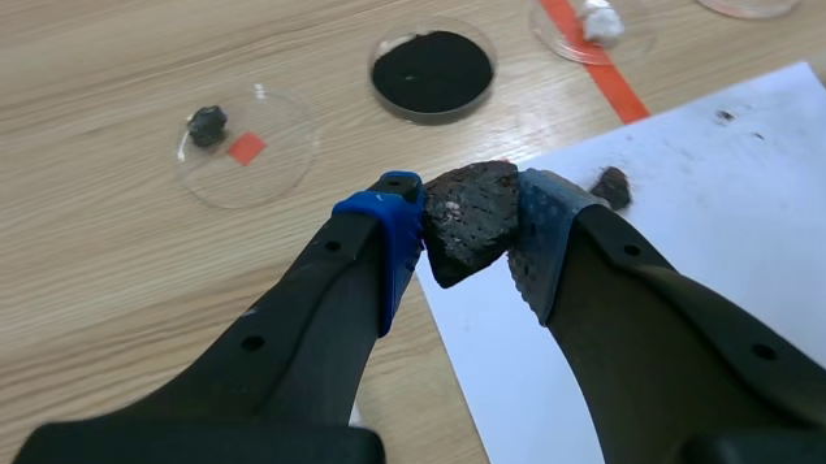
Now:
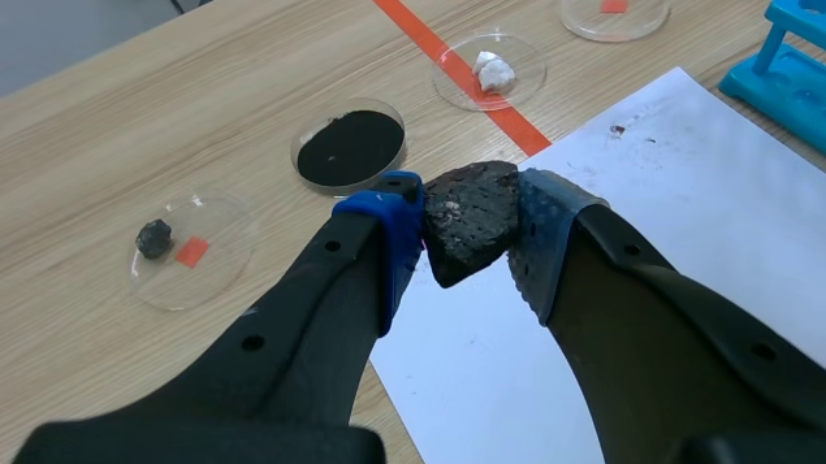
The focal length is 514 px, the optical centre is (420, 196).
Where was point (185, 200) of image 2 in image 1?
[243, 90]
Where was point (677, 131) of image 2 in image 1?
[788, 132]
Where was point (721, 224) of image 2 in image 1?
[817, 242]
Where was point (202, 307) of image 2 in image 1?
[252, 210]
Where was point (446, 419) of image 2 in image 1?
[501, 381]
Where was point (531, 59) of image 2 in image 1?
[642, 15]
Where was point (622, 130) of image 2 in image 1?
[729, 118]
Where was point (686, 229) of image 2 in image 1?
[779, 239]
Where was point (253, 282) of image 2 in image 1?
[310, 195]
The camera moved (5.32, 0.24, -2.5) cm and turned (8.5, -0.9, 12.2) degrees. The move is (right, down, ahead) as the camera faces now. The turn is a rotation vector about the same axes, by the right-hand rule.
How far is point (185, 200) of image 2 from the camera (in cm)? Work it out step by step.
In image 1: (243, 90)
Lens distortion: small
Corrected for the turn = (243, 90) rotated by (-8.5, 0.9, -12.2) degrees = (244, 205)
Parallax in x = 244 - 185 = 59 px
Pixels from centre = 244 - 420 = -176 px
Depth = (focal length · move right - pixels from centre · move ahead) / parallax = (514 · 5.32 - (-176) · (-2.5)) / 59 = (2734.48 - 440) / 59 = 2294.48 / 59 = 38.9 cm
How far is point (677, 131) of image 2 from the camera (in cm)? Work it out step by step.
In image 1: (788, 132)
Lens distortion: small
Corrected for the turn = (788, 132) rotated by (-8.5, 0.9, -12.2) degrees = (780, 131)
Parallax in x = 780 - 677 = 103 px
Pixels from centre = 780 - 420 = 360 px
Depth = (focal length · move right - pixels from centre · move ahead) / parallax = (514 · 5.32 - 360 · (-2.5)) / 103 = (2734.48 - (-900)) / 103 = 3634.48 / 103 = 35.3 cm
